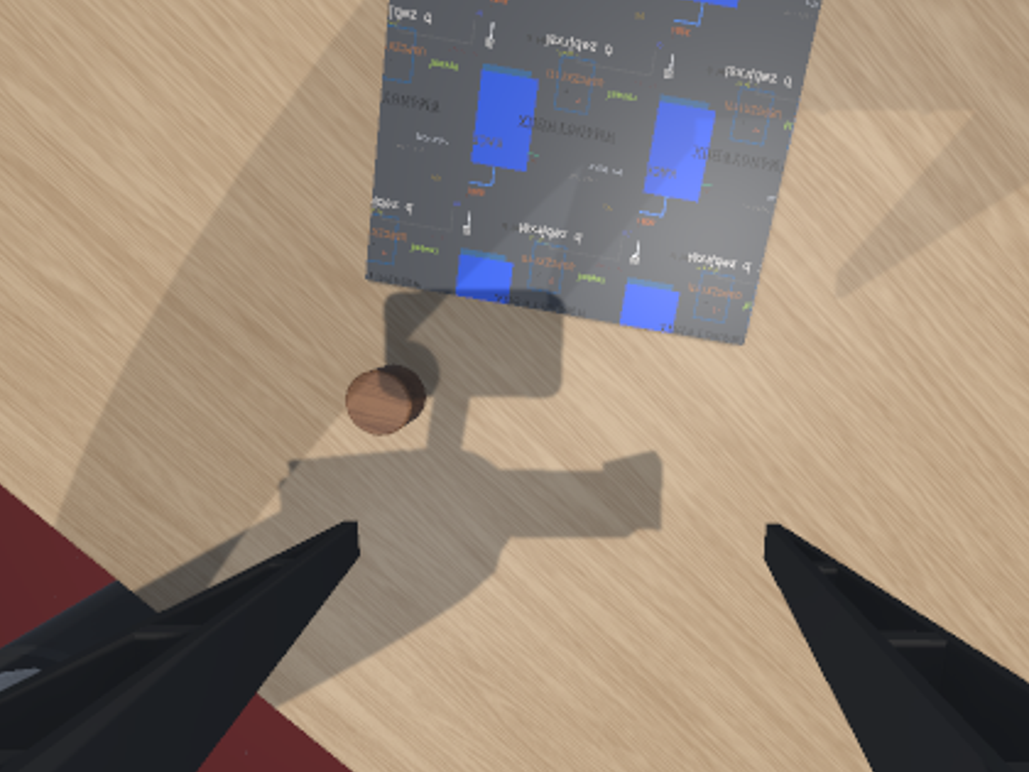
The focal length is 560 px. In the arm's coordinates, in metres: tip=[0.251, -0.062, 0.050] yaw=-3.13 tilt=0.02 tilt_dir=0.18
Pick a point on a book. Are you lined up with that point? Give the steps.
Book: at (591, 121)
Going straight down, the gripper lands at: (582, 428)
Error right in the picture: about 0.005 m
Error up in the picture: about 0.134 m
Picture right, in the arm's axes = (cos(yaw), sin(yaw)) = (cos(-3.13), sin(-3.13)) = (-1.000, -0.012)
Picture up, in the arm's axes = (-sin(yaw), cos(yaw)) = (0.012, -1.000)
Move = error right * picture right + error up * picture up = 0.005 * (-1.000, -0.012) + 0.134 * (0.012, -1.000) = (-0.003, -0.134) m
Target = tip + move = (0.251, -0.062) + (-0.003, -0.134) = (0.248, -0.196) m
Distance to move = sqrt((-0.003)^2 + (-0.134)^2) = 0.134 m
Lined up (within 0.02 m)? 0.134 >= 0.02, so no
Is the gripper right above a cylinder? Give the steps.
Cylinder: at (385, 400)
Going straight down, the gripper lands at: (582, 428)
Error right in the picture: about -0.085 m
Error up in the picture: about 0.017 m
Picture right, in the arm's axes = (cos(yaw), sin(yaw)) = (cos(-3.13), sin(-3.13)) = (-1.000, -0.012)
Picture up, in the arm's axes = (-sin(yaw), cos(yaw)) = (0.012, -1.000)
Move = error right * picture right + error up * picture up = -0.085 * (-1.000, -0.012) + 0.017 * (0.012, -1.000) = (0.085, -0.016) m
Target = tip + move = (0.251, -0.062) + (0.085, -0.016) = (0.336, -0.078) m
Distance to move = sqrt(0.085^2 + (-0.016)^2) = 0.086 m
Lined up (within 0.02 m)? 0.086 >= 0.02, so no
